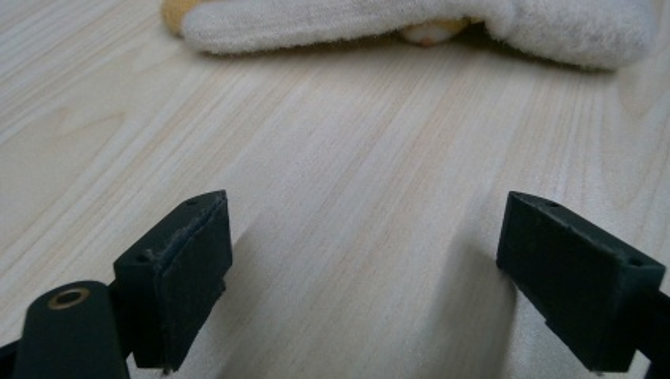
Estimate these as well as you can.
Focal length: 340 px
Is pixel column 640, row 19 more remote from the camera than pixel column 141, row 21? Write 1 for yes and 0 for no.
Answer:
0
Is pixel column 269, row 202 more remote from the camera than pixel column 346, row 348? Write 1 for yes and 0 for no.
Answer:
1
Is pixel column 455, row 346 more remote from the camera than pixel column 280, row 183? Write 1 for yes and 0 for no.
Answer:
0
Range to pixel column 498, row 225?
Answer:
10.9 cm
